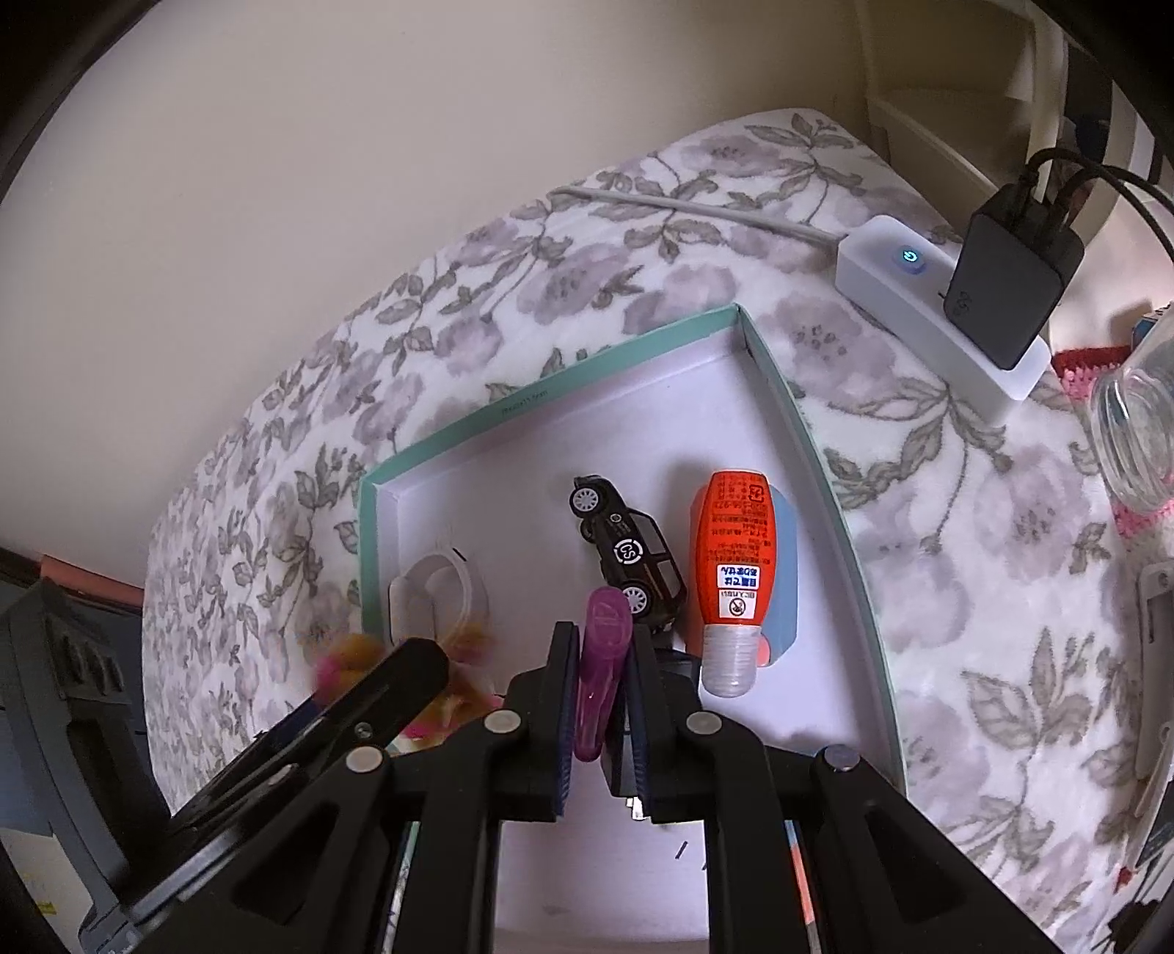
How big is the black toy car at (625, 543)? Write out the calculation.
Actual size ≈ 6.6 cm
Opposite edges: (590, 475), (669, 626)
Size in pixels = √((669 - 590)² + (626 - 475)²) = 170 px
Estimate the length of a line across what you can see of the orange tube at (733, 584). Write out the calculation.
Actual size ≈ 2.6 cm
Opposite edges: (695, 584), (773, 584)
Size in pixels = 773 - 695 = 78 px
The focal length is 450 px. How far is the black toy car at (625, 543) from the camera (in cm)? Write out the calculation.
Depth = focal length · actual size / size in pixels = 450 · 6.6 / 170 = 17.5 cm
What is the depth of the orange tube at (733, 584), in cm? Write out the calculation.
Depth = focal length · actual size / size in pixels = 450 · 2.6 / 78 = 15.0 cm
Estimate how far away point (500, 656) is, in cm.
21.3
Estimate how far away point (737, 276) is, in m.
0.218
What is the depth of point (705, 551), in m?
0.148
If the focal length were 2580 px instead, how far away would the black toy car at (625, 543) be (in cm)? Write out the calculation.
Depth = focal length · actual size / size in pixels = 2580 · 6.6 / 170 = 100.2 cm
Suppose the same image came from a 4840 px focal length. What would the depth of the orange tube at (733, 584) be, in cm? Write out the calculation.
Depth = focal length · actual size / size in pixels = 4840 · 2.6 / 78 = 161.3 cm
